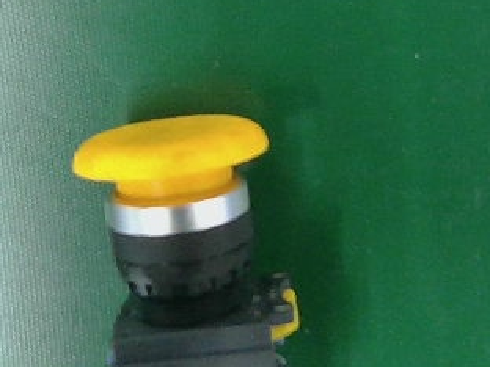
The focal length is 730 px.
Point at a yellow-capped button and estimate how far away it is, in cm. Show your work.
Position in the image: (179, 159)
Opposite edges: (76, 173), (266, 149)
Size in pixels = sqrt((266 - 76)^2 + (173 - 149)^2) = 192 px
True size: about 4.0 cm
Depth = focal length * true size / size in pixels = 730 * 4.0 / 192 = 15.2 cm
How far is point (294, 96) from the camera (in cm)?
16.5
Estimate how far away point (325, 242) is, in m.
0.17
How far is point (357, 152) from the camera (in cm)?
16.7
